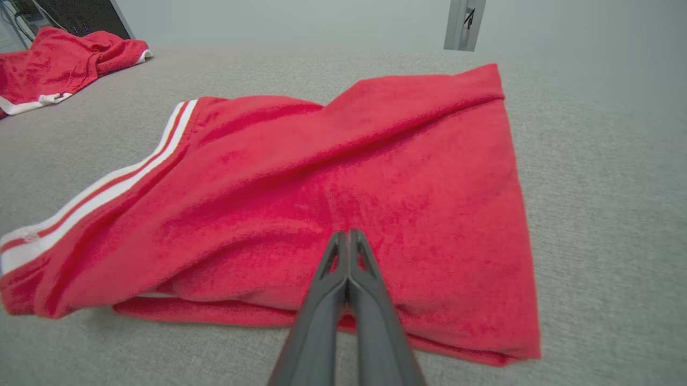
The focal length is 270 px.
(1) What's the distance from my viewpoint to the grey table at x=601, y=203 in centimetres? Return JSON.
Solution: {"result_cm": 13.8}
(2) point x=328, y=285 or point x=243, y=165 nearer to camera
Return JSON.
Solution: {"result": "point x=328, y=285"}
(3) Is point x=71, y=42 nearer than 80 cm to the camera or not? Return JSON.
Solution: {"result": true}
(4) Tell me the distance from the viewpoint to point x=300, y=145. I need it in centimetres. Return JSON.
Solution: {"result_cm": 13.5}
(5) Compute the depth of the folded red garment at x=375, y=150 in camera coordinates. I need it in centimetres. Return JSON.
Solution: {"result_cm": 13.0}
(6) Let me know the depth of point x=404, y=228. I need it in centimetres. Return JSON.
Solution: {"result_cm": 11.0}
